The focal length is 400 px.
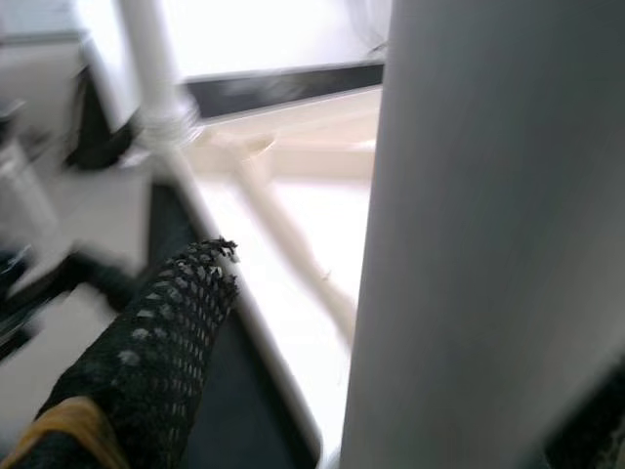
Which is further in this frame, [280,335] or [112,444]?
[280,335]

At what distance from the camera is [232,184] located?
10.79 inches

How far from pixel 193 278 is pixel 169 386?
0.02m

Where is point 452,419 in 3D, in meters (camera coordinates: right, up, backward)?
(0.022, -0.030, -0.062)

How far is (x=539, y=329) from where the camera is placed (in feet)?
0.17

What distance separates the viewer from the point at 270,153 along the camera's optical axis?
300mm

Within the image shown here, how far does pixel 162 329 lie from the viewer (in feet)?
0.21

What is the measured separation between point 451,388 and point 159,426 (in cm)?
4.3

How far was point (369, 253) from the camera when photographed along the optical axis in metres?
0.06

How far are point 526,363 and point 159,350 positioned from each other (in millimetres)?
54

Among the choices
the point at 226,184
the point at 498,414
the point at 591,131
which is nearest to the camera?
the point at 591,131

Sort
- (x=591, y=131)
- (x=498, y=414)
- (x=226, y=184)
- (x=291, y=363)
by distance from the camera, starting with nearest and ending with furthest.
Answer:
(x=591, y=131) < (x=498, y=414) < (x=291, y=363) < (x=226, y=184)

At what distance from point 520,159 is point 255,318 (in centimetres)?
16.1

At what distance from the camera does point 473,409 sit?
60 millimetres

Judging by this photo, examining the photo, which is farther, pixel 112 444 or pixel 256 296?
pixel 256 296

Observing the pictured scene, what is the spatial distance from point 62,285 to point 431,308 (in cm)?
21.0

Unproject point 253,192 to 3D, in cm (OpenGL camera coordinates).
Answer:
(-3.8, 2.4, -25.5)

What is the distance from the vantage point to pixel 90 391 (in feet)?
0.18

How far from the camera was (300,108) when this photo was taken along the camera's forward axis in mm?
315

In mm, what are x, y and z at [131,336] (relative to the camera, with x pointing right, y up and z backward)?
(-28, -16, -61)

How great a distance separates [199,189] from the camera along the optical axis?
0.27 metres
